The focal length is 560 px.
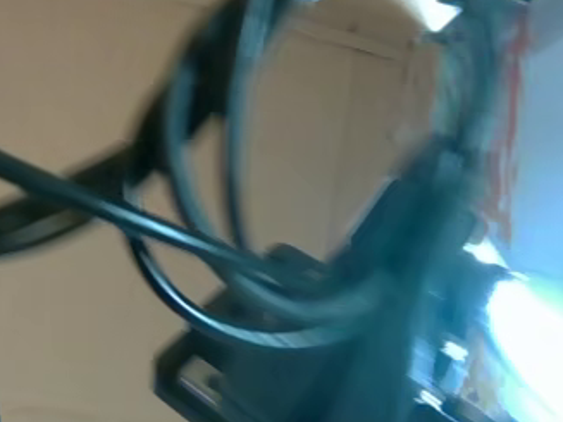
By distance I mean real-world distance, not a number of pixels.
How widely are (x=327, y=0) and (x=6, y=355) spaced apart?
70.2 centimetres

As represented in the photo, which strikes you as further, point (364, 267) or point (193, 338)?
point (193, 338)

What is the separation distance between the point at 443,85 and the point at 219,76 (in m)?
0.93

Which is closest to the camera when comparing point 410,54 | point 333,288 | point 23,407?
point 333,288

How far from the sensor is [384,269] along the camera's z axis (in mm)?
142

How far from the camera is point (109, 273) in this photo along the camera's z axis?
0.76 meters

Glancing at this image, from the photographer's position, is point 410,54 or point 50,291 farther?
point 410,54

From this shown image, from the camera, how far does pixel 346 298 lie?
5.53 inches

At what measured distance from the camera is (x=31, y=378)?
0.71 m

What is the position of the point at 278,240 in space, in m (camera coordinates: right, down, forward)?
(-0.008, 0.044, 0.845)

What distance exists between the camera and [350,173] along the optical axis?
35.41 inches

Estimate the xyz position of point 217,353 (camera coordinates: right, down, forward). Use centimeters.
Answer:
(-2.2, 4.8, 18.4)

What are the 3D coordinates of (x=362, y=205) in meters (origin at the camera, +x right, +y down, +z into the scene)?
(0.123, -0.007, 0.896)

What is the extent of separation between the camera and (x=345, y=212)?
34.82 inches

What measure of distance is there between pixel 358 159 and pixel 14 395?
61.4cm

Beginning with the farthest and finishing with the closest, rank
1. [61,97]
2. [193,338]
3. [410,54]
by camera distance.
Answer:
[410,54], [61,97], [193,338]

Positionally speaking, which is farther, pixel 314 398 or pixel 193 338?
pixel 193 338

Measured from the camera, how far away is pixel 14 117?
2.468ft

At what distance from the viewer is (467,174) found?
0.469 ft

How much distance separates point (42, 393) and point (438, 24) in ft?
2.67

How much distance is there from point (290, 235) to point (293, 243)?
1.4 cm

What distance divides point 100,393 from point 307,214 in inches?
15.69

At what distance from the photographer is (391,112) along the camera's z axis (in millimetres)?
939
